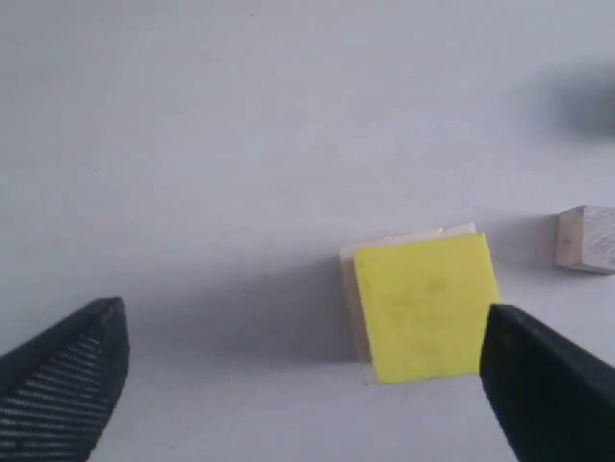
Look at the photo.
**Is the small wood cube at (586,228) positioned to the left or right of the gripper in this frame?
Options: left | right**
right

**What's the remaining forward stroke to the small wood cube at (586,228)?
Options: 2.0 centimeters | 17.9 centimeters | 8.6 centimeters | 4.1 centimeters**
17.9 centimeters

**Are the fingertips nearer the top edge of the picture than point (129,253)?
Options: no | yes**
no

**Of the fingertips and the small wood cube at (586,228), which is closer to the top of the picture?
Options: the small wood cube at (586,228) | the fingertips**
the small wood cube at (586,228)

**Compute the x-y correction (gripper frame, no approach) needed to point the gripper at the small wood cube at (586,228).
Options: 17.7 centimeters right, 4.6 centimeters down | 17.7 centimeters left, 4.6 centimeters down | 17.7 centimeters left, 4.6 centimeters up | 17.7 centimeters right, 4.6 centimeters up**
17.7 centimeters right, 4.6 centimeters down

